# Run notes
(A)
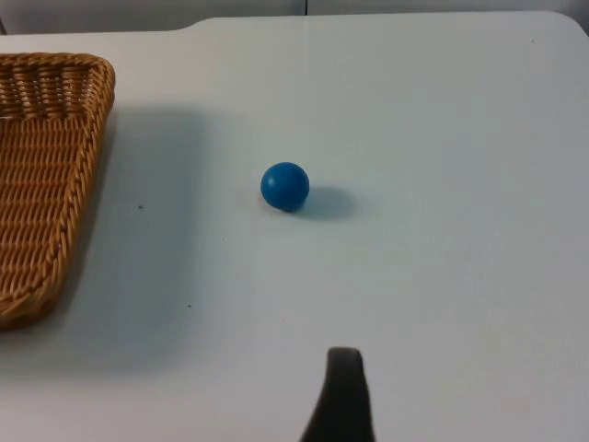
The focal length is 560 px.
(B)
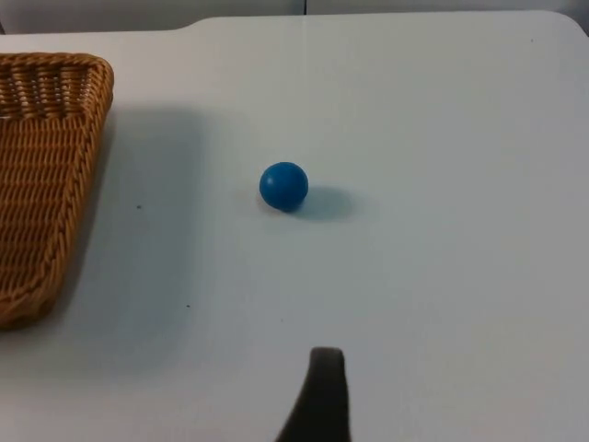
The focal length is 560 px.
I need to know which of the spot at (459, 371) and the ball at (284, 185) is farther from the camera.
the ball at (284, 185)

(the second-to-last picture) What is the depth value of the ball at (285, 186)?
about 19.3 inches

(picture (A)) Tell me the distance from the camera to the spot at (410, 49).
about 27.5 inches

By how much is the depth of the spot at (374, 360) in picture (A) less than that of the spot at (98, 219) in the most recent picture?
3.4 inches

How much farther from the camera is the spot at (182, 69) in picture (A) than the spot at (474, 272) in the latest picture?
7.3 inches

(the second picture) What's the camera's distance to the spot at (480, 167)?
about 22.1 inches

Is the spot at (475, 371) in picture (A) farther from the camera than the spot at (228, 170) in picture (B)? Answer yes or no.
no

